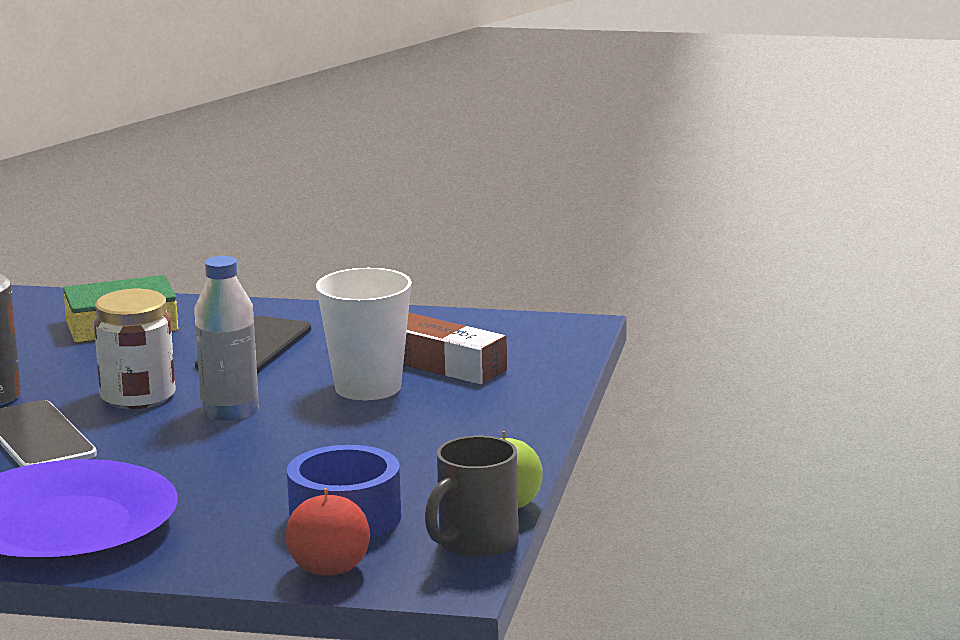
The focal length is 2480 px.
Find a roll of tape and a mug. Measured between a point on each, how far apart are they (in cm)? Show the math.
Roll of tape: pixel (350, 481), depth ≈ 218.8 cm
Mug: pixel (475, 497), depth ≈ 206.2 cm
Difference across the image ≈ 11.0 cm
Depth difference = 218.8 - 206.2 = 12.6 cm
Straight-line distance = sqrt(difference across the image^2 + depth difference^2) = sqrt(11.0^2 + 12.6^2) = 16.7 cm
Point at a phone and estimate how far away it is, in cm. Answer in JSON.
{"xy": [41, 434], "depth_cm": 232.6}
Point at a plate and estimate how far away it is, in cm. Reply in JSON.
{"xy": [79, 506], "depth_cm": 218.4}
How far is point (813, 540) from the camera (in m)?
3.736
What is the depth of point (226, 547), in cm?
211.0
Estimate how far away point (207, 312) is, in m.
2.334
